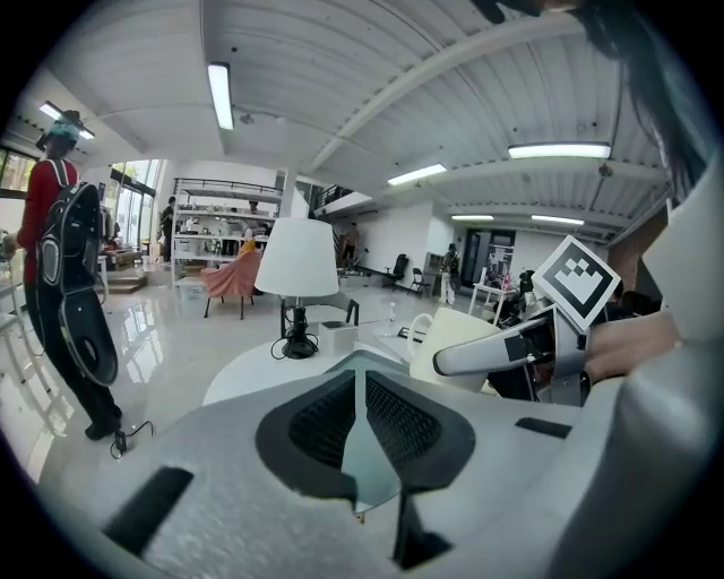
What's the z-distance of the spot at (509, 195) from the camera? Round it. 287 cm.
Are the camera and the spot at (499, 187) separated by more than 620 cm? No.
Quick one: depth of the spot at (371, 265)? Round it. 588 cm.
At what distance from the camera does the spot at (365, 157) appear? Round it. 286 cm.
